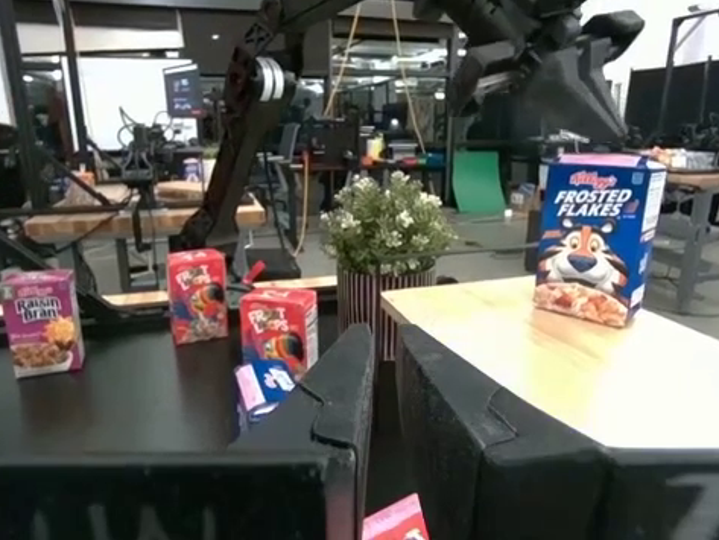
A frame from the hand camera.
Operator: Camera-to-spot at pixel 236,484 range? Answer in a sentence.
Robot: That's 35 mm.
Operator: Check whether the spot at pixel 440,308 lies at a greater depth than the spot at pixel 386,119.
Robot: no
Operator: Can you tell if the spot at pixel 567,233 is more than 200 mm away from the camera?
Robot: yes
Operator: Compute the depth of the spot at pixel 274,341 in camera coordinates. Tell me briefly.
Robot: About 522 mm from the camera.
Operator: please estimate depth for the spot at pixel 357,282
Answer in a sentence.
Robot: I'd estimate 619 mm.
Operator: what is distance of the spot at pixel 364,259 to the camera
Tell me briefly.
Robot: 595 mm.
Operator: what is distance between the spot at pixel 236,484 and the spot at pixel 440,308
Tell me briefly.
Robot: Roughly 393 mm.
